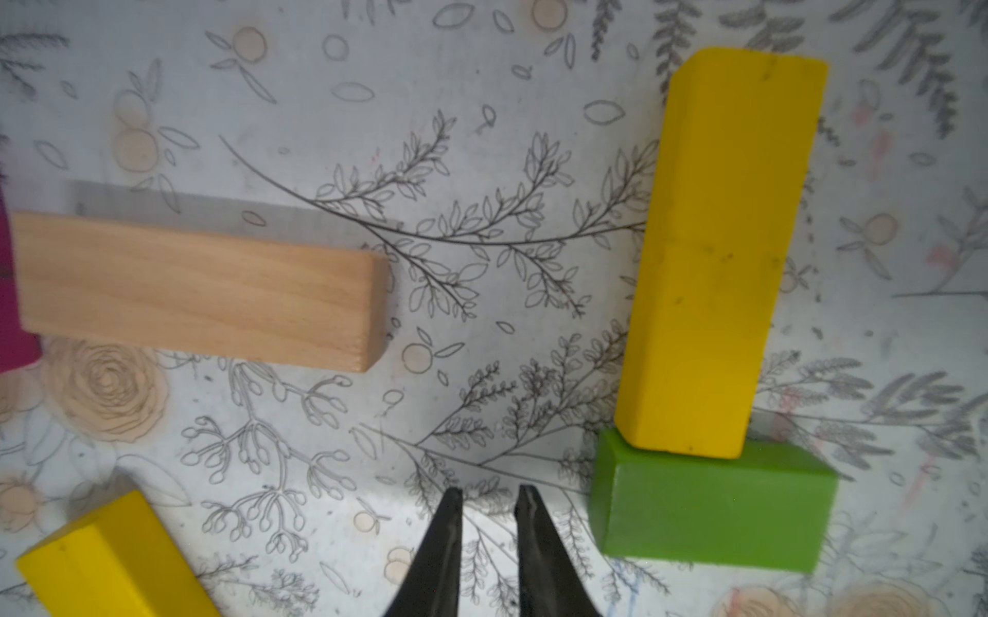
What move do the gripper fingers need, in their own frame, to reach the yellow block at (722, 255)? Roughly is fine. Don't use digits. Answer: right fifty-five millimetres, up sixty-one millimetres and forward seventeen millimetres
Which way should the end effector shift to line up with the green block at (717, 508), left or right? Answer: right
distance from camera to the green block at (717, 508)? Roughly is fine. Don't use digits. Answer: ninety-three millimetres
